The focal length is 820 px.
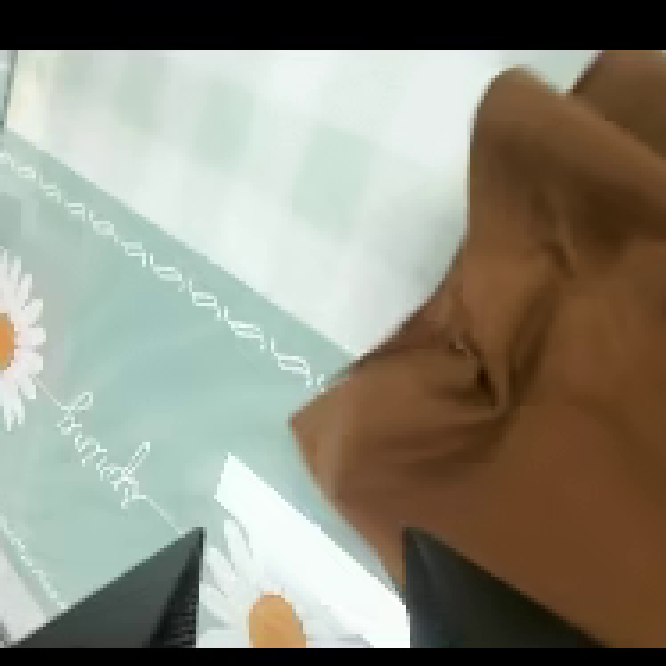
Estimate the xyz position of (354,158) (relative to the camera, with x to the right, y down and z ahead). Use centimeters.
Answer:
(0.9, -7.2, 34.3)

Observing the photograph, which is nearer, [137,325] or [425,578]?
[425,578]

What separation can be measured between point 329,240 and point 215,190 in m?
0.087

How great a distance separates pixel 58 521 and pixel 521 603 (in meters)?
0.443

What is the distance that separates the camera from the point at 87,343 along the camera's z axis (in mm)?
501

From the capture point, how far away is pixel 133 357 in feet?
1.517

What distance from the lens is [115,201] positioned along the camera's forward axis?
0.479 m

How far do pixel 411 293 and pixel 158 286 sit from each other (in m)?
0.178

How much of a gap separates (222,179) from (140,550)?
0.213 metres

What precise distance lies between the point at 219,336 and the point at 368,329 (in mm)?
101

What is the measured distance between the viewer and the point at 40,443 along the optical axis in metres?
0.546

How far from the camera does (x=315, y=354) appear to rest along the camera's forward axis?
1.174ft

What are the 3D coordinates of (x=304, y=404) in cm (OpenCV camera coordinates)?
(-1.3, 3.2, 36.2)

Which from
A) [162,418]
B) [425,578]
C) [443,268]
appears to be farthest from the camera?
[162,418]

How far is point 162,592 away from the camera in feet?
0.489

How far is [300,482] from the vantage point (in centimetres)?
36.4

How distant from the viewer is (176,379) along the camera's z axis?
433 mm

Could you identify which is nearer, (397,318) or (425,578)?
(425,578)

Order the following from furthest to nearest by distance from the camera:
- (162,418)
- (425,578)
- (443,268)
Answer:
(162,418) > (443,268) > (425,578)

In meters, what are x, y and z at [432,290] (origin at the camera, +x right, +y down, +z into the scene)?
(0.038, -0.016, 0.312)

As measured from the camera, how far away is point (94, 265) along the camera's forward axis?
49.6 centimetres

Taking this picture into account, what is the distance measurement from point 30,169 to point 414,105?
339 millimetres
